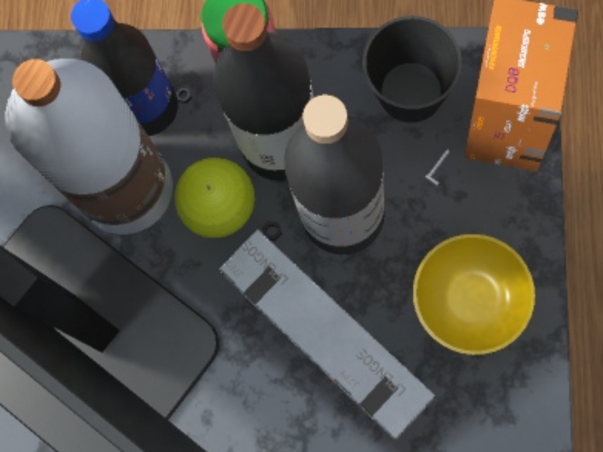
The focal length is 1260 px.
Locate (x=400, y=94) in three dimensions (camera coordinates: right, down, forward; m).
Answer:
(0.092, -0.122, 1.168)

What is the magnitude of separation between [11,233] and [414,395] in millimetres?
400

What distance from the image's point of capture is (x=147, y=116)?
1.128 metres

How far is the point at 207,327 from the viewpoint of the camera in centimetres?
112.9

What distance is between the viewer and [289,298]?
110.0cm

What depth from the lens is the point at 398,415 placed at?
1072 millimetres

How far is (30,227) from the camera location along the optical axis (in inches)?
45.70

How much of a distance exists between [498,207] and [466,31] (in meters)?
0.173

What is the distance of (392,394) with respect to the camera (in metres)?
1.076

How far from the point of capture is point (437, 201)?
3.768ft

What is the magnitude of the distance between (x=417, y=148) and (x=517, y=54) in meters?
0.196

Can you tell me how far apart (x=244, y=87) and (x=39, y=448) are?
0.395 m

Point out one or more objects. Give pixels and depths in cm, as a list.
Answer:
- box (522,82): 98.1 cm
- bottle (127,64): 102.7 cm
- cup (412,67): 117.3 cm

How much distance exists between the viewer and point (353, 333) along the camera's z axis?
3.574ft

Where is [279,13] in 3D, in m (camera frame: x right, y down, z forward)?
(-0.038, -0.376, 2.208)
